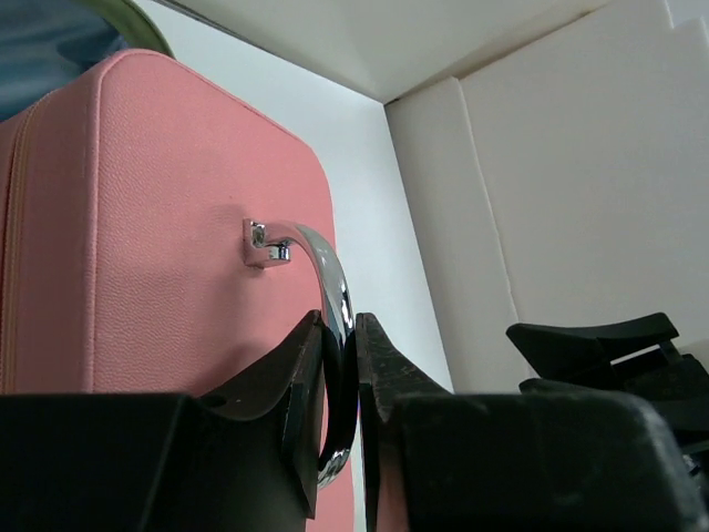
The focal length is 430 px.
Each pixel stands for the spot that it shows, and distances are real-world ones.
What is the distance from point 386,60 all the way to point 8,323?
69.1 cm

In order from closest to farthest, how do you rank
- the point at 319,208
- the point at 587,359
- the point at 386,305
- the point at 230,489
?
the point at 230,489 → the point at 319,208 → the point at 587,359 → the point at 386,305

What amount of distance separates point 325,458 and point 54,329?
7.9 centimetres

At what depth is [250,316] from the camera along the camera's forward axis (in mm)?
155

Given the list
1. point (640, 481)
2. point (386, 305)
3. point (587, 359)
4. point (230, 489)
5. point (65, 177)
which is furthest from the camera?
point (386, 305)

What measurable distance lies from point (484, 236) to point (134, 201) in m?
0.773

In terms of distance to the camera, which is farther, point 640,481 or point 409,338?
point 409,338

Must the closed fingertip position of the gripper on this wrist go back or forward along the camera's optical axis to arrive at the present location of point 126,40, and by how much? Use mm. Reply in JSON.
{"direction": "forward", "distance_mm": 110}

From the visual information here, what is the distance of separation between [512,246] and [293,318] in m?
0.707

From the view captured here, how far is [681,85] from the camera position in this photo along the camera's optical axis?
0.654m

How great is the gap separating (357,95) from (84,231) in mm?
719

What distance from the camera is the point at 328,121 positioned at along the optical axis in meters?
0.655

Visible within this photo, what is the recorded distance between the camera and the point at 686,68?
64.9 centimetres

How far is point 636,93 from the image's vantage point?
26.89 inches

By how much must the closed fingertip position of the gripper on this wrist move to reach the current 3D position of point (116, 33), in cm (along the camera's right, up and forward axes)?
(-13.9, 15.9, 10.8)

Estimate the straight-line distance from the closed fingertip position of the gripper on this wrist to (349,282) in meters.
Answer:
0.467

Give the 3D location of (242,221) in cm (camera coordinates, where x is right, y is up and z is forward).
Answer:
(-4.2, 1.8, 15.6)

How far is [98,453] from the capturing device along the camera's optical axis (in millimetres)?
31

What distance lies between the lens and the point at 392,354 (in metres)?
0.102

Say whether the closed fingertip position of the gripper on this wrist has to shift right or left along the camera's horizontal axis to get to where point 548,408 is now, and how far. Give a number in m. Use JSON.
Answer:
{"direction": "right", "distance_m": 0.020}

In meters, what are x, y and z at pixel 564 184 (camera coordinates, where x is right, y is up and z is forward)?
(0.360, 0.153, 0.750)

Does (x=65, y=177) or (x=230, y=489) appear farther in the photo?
(x=65, y=177)

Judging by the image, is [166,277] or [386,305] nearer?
[166,277]

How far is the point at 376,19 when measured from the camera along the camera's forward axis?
58.0 centimetres

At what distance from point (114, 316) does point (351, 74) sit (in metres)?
0.684

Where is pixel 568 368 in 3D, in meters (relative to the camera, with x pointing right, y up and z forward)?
(0.164, -0.074, 0.334)

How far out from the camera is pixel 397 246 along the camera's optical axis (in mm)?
777
